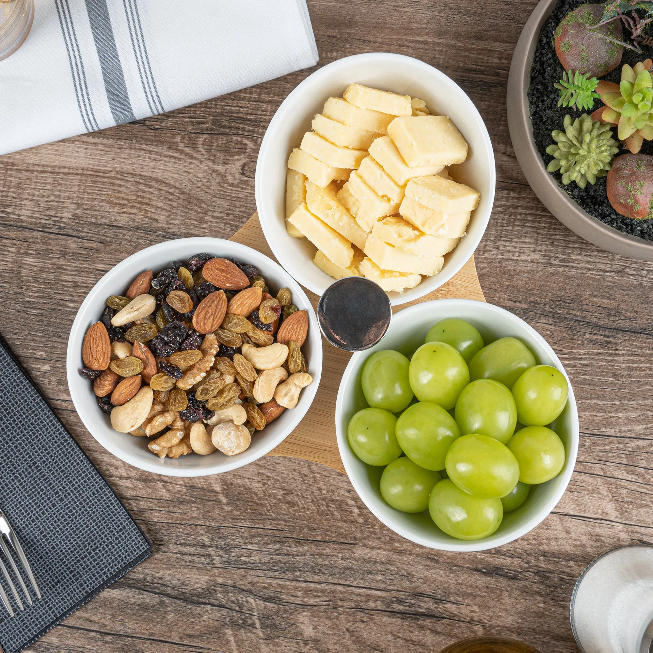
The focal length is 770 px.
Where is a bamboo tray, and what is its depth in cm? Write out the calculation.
Position in the image: (337, 359)
Edge pixels: (288, 455), (472, 256)
Size in pixels = sqrt((472 - 288)**2 + (455 - 256)**2) = 271 px
True size ~ 14.2 cm
Depth = focal length * true size / size in pixels = 770 * 14.2 / 271 = 40.3 cm
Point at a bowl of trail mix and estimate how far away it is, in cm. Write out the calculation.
Position in the image: (194, 357)
Edge pixels: (70, 390), (315, 324)
Size in pixels = sqrt((315 - 70)**2 + (390 - 324)**2) = 254 px
True size ~ 12.2 cm
Depth = focal length * true size / size in pixels = 770 * 12.2 / 254 = 37.0 cm
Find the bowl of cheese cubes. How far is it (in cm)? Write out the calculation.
Position in the image: (374, 175)
Edge pixels: (304, 285), (443, 73)
Size in pixels = sqrt((443 - 304)**2 + (285 - 73)**2) = 254 px
True size ~ 11.9 cm
Depth = focal length * true size / size in pixels = 770 * 11.9 / 254 = 36.1 cm
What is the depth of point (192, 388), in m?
0.370
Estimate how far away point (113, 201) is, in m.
0.409
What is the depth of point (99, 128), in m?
0.399
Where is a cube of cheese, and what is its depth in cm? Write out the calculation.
Position in the image: (411, 237)
Edge pixels: (374, 226), (452, 248)
Size in pixels = sqrt((452 - 374)**2 + (248 - 226)**2) = 81 px
True size ~ 3.8 cm
Depth = focal length * true size / size in pixels = 770 * 3.8 / 81 = 36.1 cm
